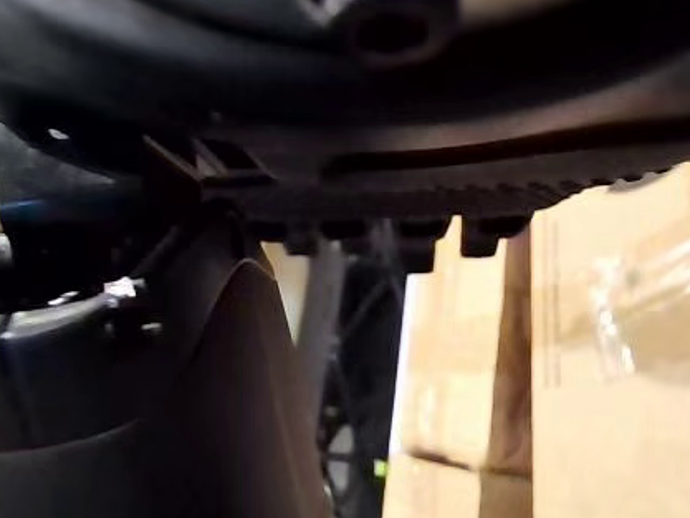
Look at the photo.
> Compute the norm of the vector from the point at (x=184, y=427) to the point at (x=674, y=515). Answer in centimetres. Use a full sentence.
A straight line from the point at (x=184, y=427) to the point at (x=674, y=515) would be 20.5cm long.
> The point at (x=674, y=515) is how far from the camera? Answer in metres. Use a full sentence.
Along the camera's viewing axis, the point at (x=674, y=515) is 0.184m out.
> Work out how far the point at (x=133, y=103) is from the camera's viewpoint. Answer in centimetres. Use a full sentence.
The range from the camera to the point at (x=133, y=103) is 5.4cm.
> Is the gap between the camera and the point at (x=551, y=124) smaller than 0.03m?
Nope.
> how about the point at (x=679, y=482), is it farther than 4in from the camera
Yep.
